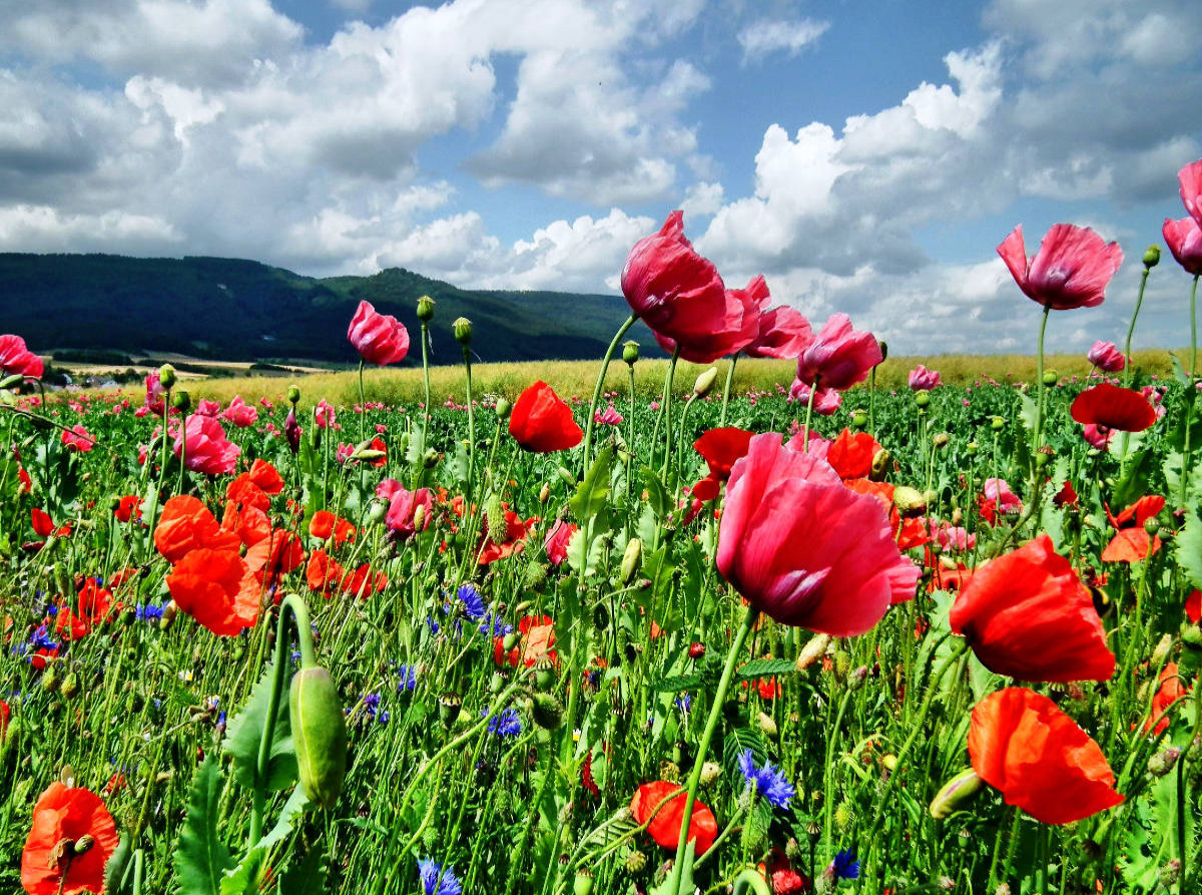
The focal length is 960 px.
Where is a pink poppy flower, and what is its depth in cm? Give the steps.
Position in the image: (807, 542)
Endpoints: (731, 470), (882, 614)
Size in the image = sqrt((882 - 731)^2 + (614 - 470)^2) = 209 px
True size ≈ 8.0 cm
Depth = focal length * true size / size in the image = 960 * 8.0 / 209 = 36.7 cm
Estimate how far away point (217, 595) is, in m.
0.53
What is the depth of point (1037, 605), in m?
0.41
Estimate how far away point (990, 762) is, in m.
0.43
